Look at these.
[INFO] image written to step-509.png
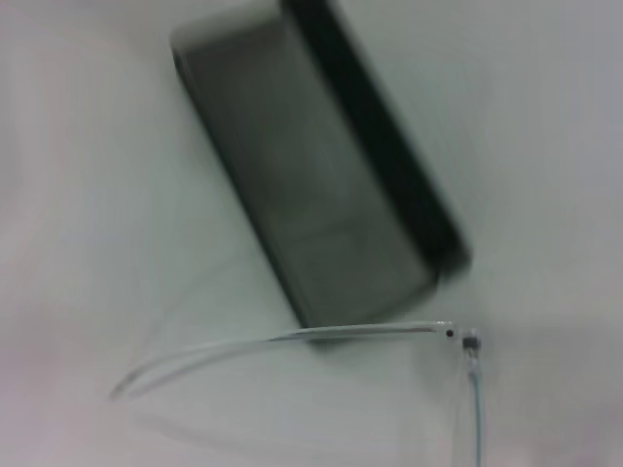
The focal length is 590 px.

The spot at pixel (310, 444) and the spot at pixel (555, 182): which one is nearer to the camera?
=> spot at pixel (310, 444)
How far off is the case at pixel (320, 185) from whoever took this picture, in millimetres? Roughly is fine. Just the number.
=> 289
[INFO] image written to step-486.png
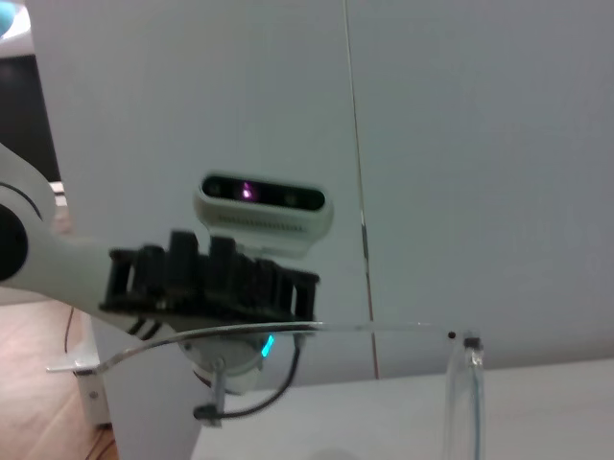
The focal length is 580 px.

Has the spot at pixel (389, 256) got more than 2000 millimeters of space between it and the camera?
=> no
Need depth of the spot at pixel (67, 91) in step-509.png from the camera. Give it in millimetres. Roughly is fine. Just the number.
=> 298
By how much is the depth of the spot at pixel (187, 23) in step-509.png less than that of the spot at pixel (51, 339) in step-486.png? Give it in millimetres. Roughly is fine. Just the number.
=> 2447
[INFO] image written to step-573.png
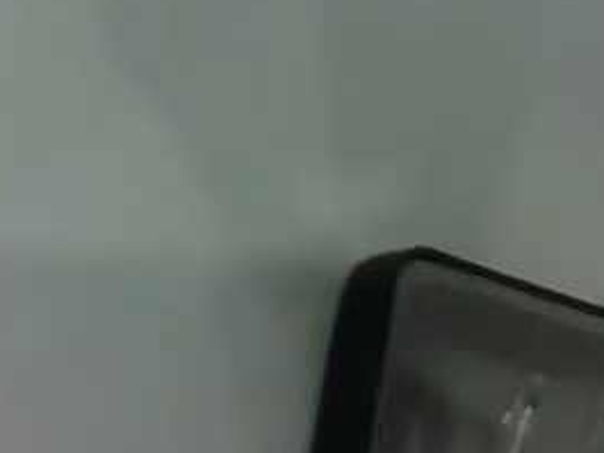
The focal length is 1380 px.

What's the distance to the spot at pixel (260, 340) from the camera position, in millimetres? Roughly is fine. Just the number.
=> 229
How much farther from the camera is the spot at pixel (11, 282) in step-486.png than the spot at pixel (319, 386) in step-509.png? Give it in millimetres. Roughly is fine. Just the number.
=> 123
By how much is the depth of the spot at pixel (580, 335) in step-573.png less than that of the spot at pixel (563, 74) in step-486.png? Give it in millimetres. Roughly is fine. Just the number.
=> 487
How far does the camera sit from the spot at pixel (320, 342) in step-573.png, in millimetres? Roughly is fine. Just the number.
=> 236
